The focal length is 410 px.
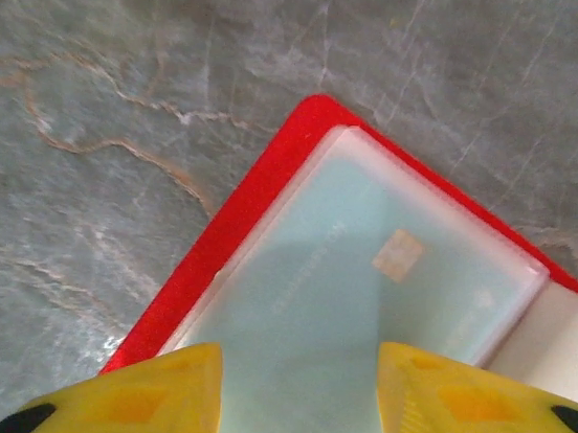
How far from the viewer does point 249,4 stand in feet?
0.362

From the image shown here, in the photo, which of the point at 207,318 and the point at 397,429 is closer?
the point at 397,429

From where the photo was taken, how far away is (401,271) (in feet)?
0.316

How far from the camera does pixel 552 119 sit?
104 mm

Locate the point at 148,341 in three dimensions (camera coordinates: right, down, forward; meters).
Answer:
(-0.038, 0.034, 0.111)

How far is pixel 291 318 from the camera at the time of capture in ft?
0.328

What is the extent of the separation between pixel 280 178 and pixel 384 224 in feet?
0.096

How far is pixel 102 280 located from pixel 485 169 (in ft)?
0.351

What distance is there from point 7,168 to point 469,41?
131 millimetres

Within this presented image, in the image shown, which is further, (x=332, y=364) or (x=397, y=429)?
(x=332, y=364)

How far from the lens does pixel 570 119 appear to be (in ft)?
0.340

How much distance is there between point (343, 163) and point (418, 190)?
19 mm

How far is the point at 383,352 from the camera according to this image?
86 mm

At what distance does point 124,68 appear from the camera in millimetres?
113

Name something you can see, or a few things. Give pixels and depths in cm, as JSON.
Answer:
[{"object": "pale teal credit card", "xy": [379, 265], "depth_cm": 9.7}]

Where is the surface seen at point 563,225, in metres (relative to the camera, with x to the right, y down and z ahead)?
(0.071, 0.002, 0.103)

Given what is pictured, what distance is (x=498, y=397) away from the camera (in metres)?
0.068
